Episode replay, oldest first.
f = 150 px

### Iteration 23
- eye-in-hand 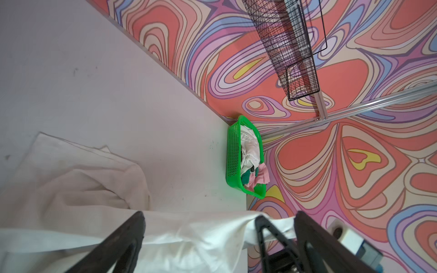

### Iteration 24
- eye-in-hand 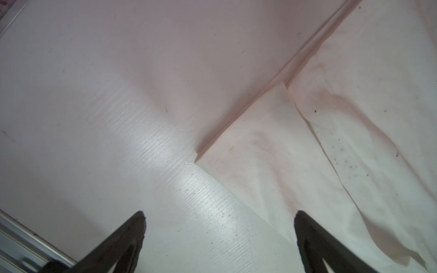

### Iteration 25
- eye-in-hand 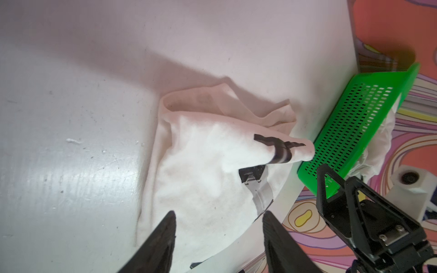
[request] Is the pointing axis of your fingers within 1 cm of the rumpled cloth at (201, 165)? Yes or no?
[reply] no
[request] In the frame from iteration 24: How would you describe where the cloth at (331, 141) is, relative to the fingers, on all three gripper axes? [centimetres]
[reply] 12.6 cm right, 0.4 cm up and 8.6 cm forward
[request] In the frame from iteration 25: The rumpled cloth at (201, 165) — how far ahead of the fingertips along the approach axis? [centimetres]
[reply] around 6.6 cm
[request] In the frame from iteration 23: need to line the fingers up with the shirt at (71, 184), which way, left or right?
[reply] left
